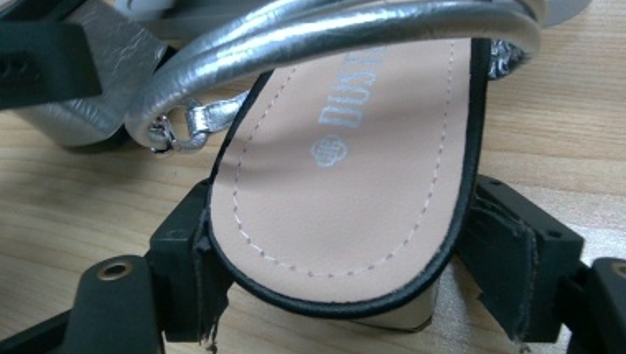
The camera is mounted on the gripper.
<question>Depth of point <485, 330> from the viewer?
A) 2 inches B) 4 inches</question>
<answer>B</answer>
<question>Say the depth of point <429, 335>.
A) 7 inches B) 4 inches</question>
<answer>B</answer>
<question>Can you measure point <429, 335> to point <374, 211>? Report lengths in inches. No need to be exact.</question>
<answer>2 inches</answer>
